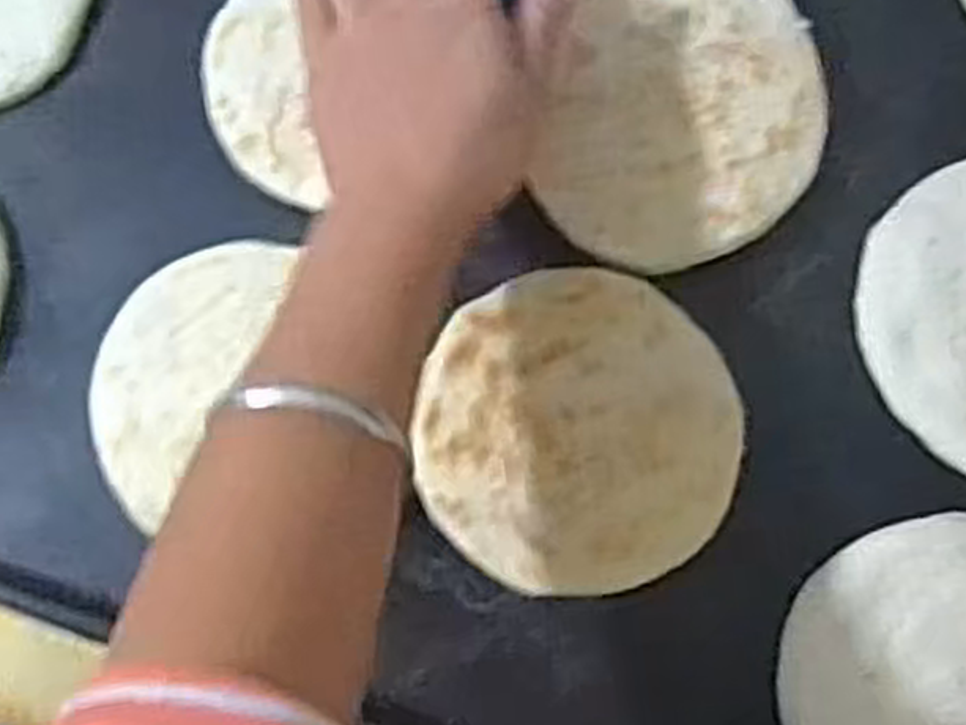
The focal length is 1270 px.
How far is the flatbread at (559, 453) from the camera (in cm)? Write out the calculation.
Opposite edges: (411, 428), (746, 428)
True span ≈ 13.3 cm
Apparent span = 746 − 411 = 335 px
Depth = focal length × true span / apparent span = 1270 × 13.3 / 335 = 50.4 cm
